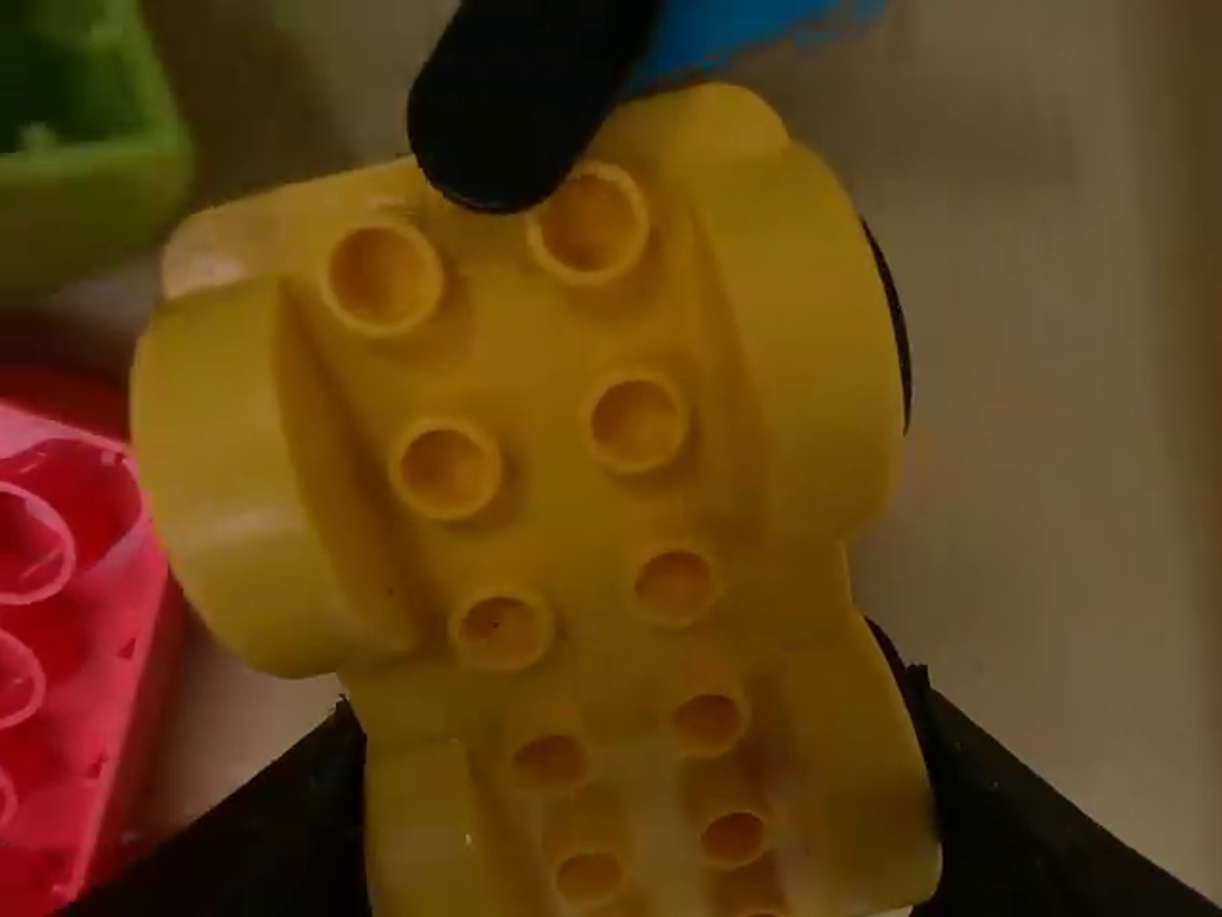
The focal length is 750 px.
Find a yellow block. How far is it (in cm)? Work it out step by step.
Location: (554, 440)
Edges: (165, 548), (889, 492)
Apparent size = √((889 - 165)² + (548 - 492)²) = 726 px
Real size ≈ 5.7 cm
Distance from the camera = focal length × real size / apparent size = 750 × 5.7 / 726 = 5.9 cm
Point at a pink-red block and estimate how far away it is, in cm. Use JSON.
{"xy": [67, 631], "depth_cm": 8.4}
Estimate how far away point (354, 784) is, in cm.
7.1
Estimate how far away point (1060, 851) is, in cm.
5.7
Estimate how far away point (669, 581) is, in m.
0.066
